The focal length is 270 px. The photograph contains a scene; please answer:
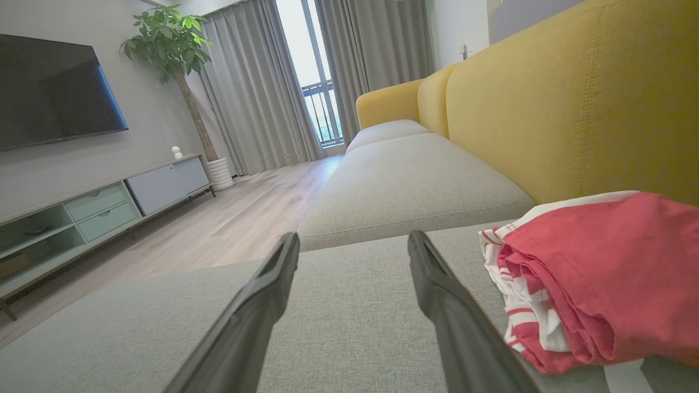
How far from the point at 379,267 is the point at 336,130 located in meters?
3.666

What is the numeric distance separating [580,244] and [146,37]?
362.6 cm

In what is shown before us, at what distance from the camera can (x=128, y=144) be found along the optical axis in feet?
7.858

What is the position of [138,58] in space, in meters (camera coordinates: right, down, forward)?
(-2.123, -1.607, 2.611)

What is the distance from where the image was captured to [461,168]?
2.423ft

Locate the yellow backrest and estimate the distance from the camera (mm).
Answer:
[573, 109], 447 mm

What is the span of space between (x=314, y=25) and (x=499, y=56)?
10.974 ft

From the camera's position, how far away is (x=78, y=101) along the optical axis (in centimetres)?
196.2

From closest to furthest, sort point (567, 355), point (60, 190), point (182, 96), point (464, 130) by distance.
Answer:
point (567, 355), point (464, 130), point (60, 190), point (182, 96)

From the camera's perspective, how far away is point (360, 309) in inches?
11.02

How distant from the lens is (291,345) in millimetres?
254

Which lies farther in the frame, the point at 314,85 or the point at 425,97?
the point at 314,85

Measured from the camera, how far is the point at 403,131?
170.0 centimetres

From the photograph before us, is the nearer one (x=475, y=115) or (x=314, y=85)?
(x=475, y=115)

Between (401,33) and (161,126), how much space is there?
2842mm

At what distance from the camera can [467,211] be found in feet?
1.799

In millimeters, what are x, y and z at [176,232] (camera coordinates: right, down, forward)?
(-1343, 109, 2066)

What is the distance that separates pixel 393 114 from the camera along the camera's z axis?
259.1 cm
